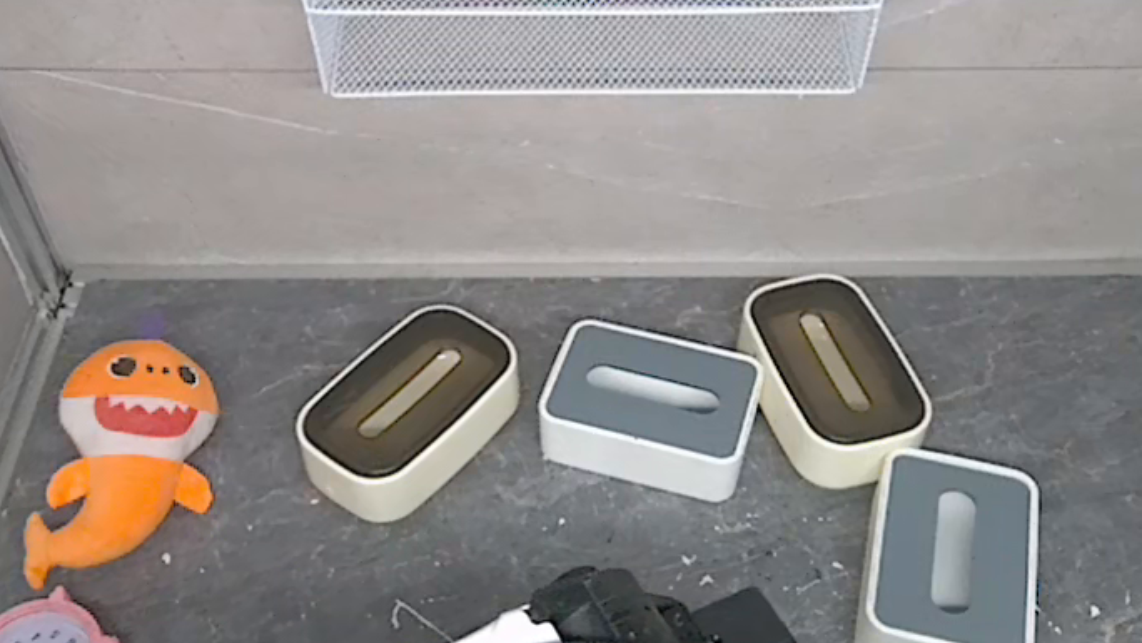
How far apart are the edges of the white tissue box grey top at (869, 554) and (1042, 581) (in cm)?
13.4
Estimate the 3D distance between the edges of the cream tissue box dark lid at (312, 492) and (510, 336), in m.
0.222
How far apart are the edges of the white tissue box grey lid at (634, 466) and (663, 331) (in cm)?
13.5
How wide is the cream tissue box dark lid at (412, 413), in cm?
15.0
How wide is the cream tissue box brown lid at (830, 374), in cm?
14.6
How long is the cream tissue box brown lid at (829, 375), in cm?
22.2
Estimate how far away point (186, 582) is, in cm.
100.8
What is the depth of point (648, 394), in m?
1.107
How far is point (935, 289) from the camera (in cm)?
122.8
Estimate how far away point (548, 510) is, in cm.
105.1
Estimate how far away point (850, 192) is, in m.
1.204
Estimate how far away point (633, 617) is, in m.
0.557
